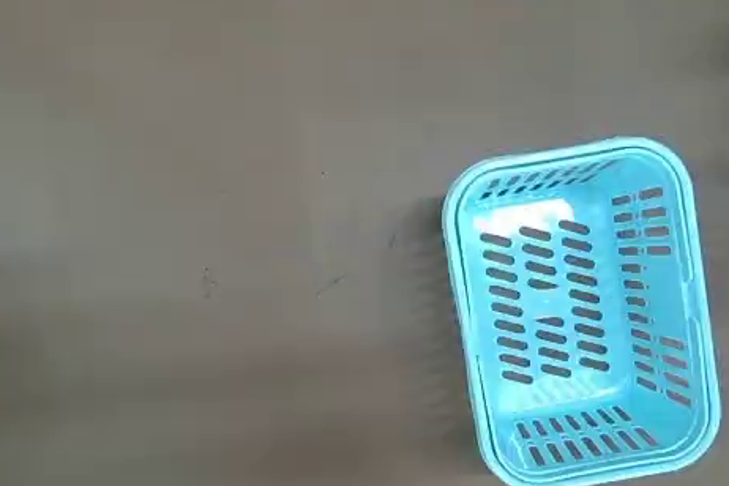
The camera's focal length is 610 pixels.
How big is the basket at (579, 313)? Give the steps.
Actual size ≈ 27.2 cm
Opposite edges: (558, 150), (610, 481)
Size in the image = √((610 − 558)² + (481 − 150)²) = 335 px
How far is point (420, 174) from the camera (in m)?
0.628
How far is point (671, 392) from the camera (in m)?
0.556
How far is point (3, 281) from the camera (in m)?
0.624
